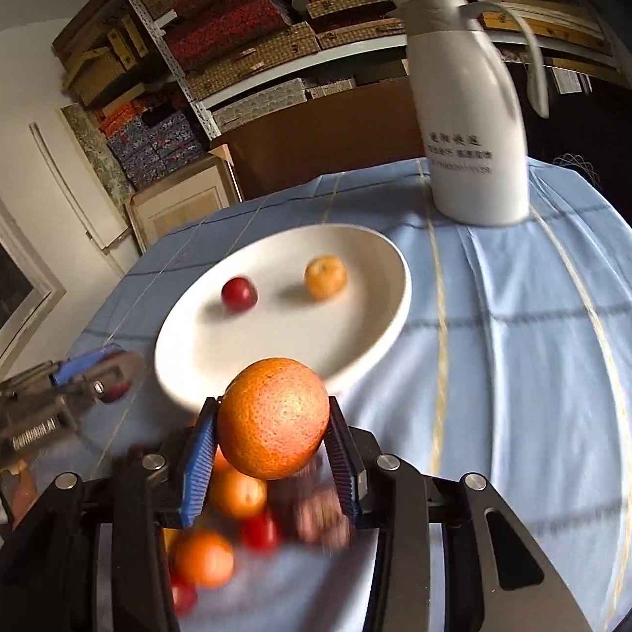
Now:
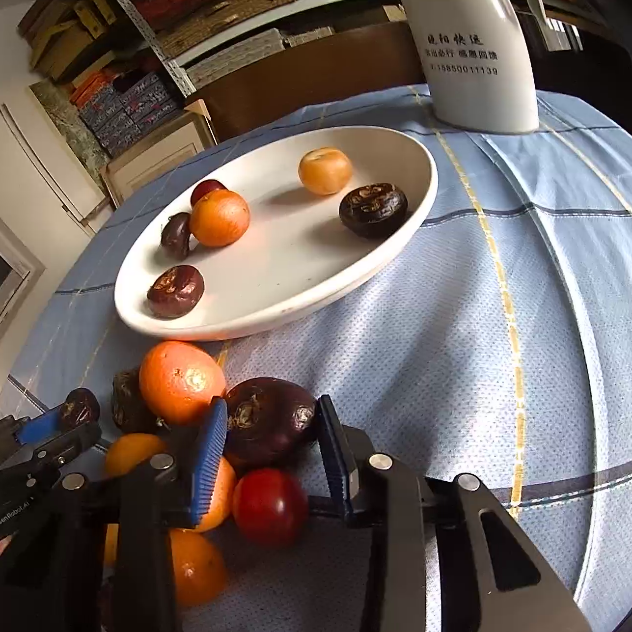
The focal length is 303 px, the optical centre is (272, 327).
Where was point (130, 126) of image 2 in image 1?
[155, 161]
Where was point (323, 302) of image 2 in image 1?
hidden
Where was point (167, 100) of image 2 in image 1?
[193, 140]
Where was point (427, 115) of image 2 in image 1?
[426, 201]
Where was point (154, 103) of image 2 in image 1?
[180, 142]
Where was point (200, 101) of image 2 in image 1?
[224, 146]
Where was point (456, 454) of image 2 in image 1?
hidden
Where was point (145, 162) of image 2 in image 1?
[168, 199]
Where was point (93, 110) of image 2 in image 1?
[120, 140]
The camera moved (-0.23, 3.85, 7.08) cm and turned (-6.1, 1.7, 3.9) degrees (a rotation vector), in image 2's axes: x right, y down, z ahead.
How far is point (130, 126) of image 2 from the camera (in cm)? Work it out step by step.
In image 1: (155, 161)
Lens distortion: too large to triangulate
Depth: about 108.8 cm
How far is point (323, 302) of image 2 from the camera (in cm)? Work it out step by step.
In image 1: hidden, so can't triangulate
Depth: about 12.9 cm
